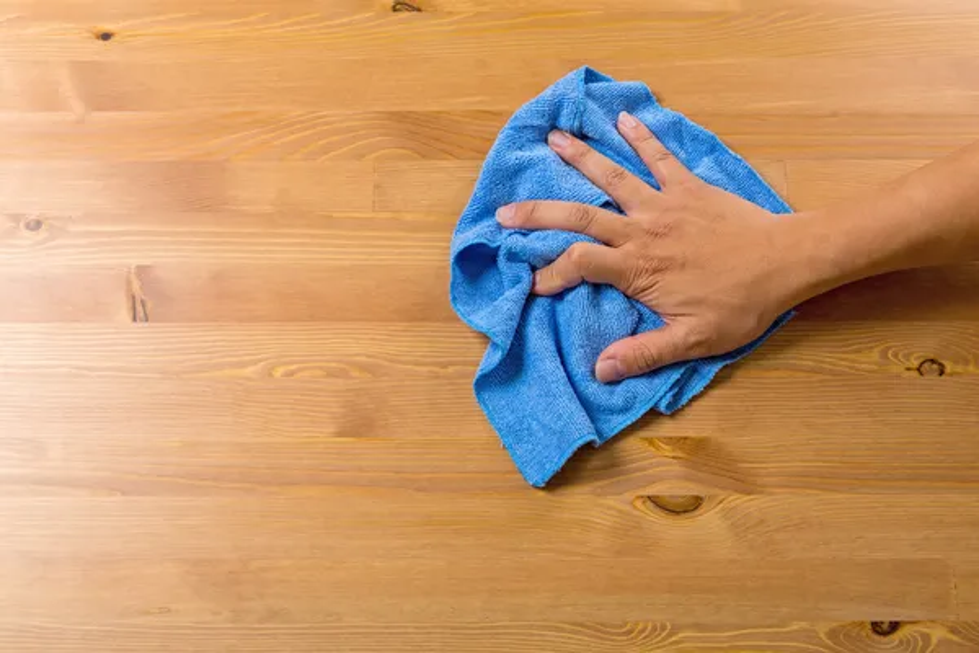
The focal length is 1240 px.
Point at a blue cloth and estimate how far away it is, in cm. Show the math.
Pixel: (581, 315)
Edge pixels: (536, 485), (607, 77)
Span in pixels = sqrt((607 - 536)**2 + (485 - 77)**2) = 414 px
Physical span ~ 27.0 cm
Distance from the camera = focal length * physical span / span in pixels = 1240 * 27.0 / 414 = 80.9 cm
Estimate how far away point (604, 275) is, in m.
0.80
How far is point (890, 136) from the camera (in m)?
0.88
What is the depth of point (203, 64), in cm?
89.1
